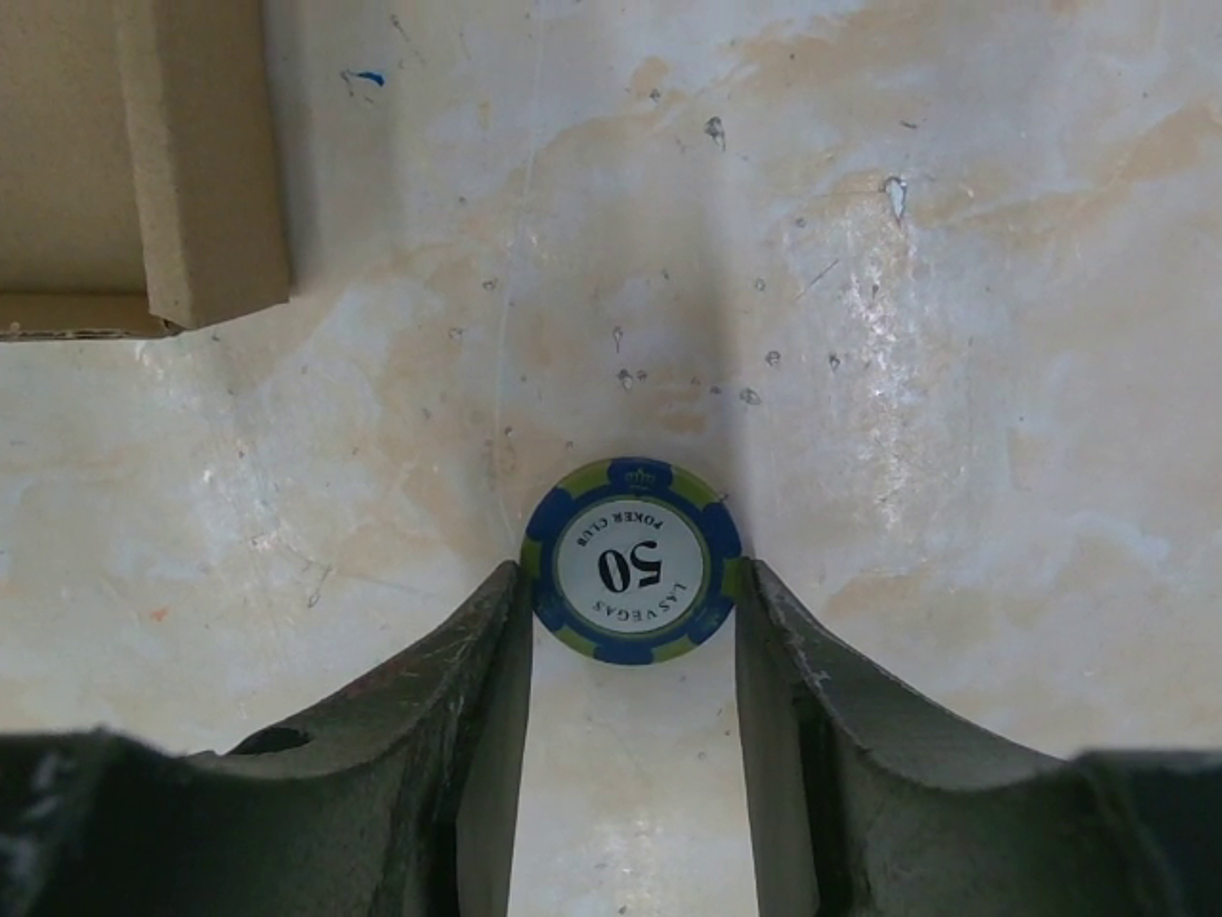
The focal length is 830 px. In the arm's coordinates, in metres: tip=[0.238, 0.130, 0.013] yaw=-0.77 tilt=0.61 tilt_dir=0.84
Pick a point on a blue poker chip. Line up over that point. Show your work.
Blue poker chip: at (629, 553)
Going straight down, the gripper lands at: (639, 577)
Error right in the picture ~ -0.001 m
Error up in the picture ~ 0.006 m
Picture right, in the arm's axes = (cos(yaw), sin(yaw)) = (cos(-0.77), sin(-0.77)) = (0.718, -0.696)
Picture up, in the arm's axes = (-sin(yaw), cos(yaw)) = (0.696, 0.718)
Move = error right * picture right + error up * picture up = -0.001 * (0.718, -0.696) + 0.006 * (0.696, 0.718) = (0.003, 0.005) m
Target = tip + move = (0.238, 0.130) + (0.003, 0.005) = (0.241, 0.135) m
Distance to move = sqrt(0.003**2 + 0.005**2) = 0.006 m
Lined up to begin with (within 0.02 m)? 0.006 < 0.02, so yes
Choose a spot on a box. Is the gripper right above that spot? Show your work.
Box: at (67, 214)
Going straight down, the gripper lands at: (639, 577)
Error right in the picture ~ -0.091 m
Error up in the picture ~ 0.062 m
Picture right, in the arm's axes = (cos(yaw), sin(yaw)) = (cos(-0.77), sin(-0.77)) = (0.718, -0.696)
Picture up, in the arm's axes = (-sin(yaw), cos(yaw)) = (0.696, 0.718)
Move = error right * picture right + error up * picture up = -0.091 * (0.718, -0.696) + 0.062 * (0.696, 0.718) = (-0.022, 0.108) m
Target = tip + move = (0.238, 0.130) + (-0.022, 0.108) = (0.216, 0.238) m
Distance to move = sqrt((-0.022)**2 + 0.108**2) = 0.110 m
Lined up (within 0.02 m)? 0.110 >= 0.02, so no
